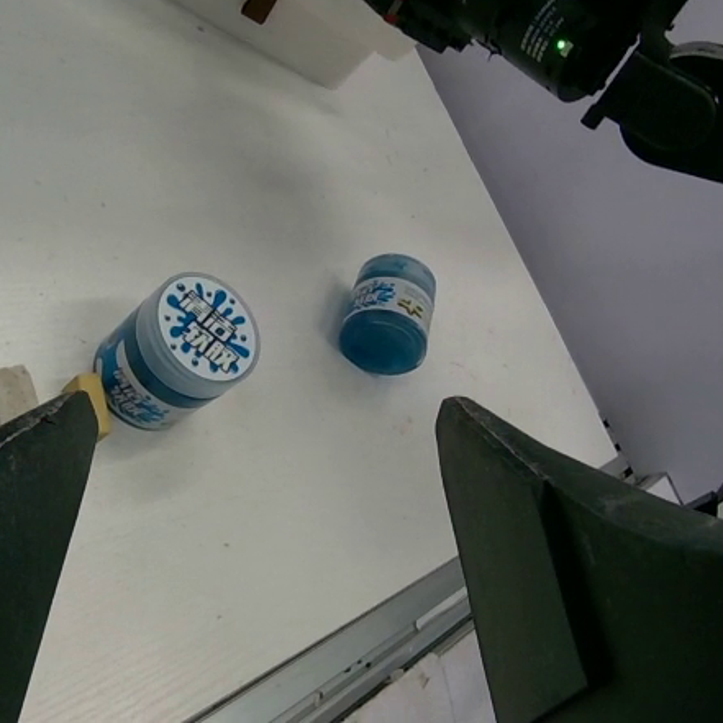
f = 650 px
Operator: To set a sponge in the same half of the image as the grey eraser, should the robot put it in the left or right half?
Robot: left
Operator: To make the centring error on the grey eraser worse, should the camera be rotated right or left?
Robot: right
